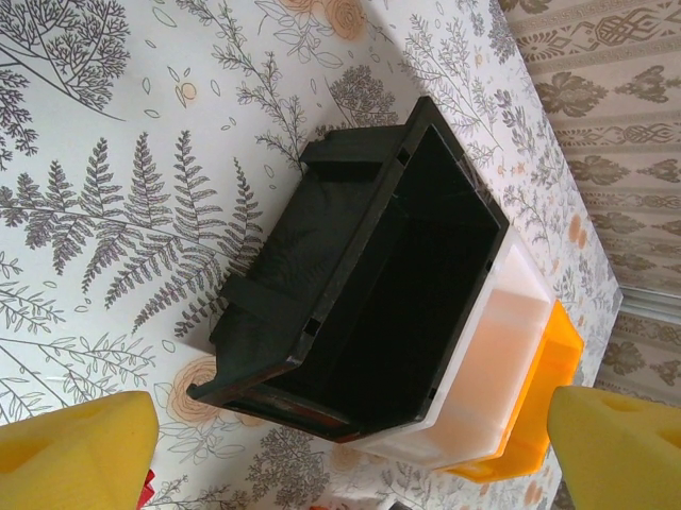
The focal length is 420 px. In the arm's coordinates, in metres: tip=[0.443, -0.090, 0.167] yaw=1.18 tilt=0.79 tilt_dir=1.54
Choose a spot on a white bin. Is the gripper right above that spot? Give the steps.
White bin: pixel (500, 352)
Where the gripper would land: (139, 285)
Error right in the picture ~ 0.264 m
Error up in the picture ~ -0.103 m
Picture right, in the arm's axes = (cos(yaw), sin(yaw)) = (cos(1.18), sin(1.18)) = (0.381, 0.925)
Picture up, in the arm's axes = (-sin(yaw), cos(yaw)) = (-0.925, 0.381)
Move = error right * picture right + error up * picture up = 0.264 * (0.381, 0.925) + (-0.103) * (-0.925, 0.381) = (0.196, 0.205) m
Goal = tip + move = (0.443, -0.090) + (0.196, 0.205) = (0.639, 0.115) m
Length of the move = sqrt(0.196**2 + 0.205**2) = 0.284 m
Lined up (within 0.02 m)? 0.284 >= 0.02, so no
